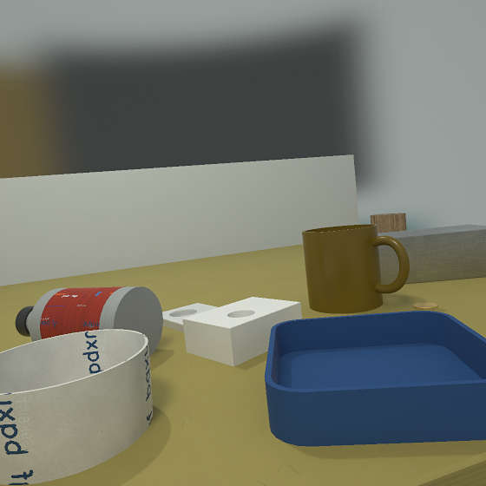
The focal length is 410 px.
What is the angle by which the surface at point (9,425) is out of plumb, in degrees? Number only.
3
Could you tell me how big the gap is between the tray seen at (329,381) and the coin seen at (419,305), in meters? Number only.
0.106
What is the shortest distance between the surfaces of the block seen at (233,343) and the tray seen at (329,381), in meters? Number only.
0.020
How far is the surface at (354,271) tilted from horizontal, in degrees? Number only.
90
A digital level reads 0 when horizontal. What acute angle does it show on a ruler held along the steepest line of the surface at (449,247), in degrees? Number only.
90
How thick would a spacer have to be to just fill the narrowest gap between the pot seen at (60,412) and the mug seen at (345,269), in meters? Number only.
0.228
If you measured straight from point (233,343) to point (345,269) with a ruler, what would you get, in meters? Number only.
0.166
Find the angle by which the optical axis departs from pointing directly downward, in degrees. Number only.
86
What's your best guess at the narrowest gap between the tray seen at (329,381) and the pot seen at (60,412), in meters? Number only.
0.069
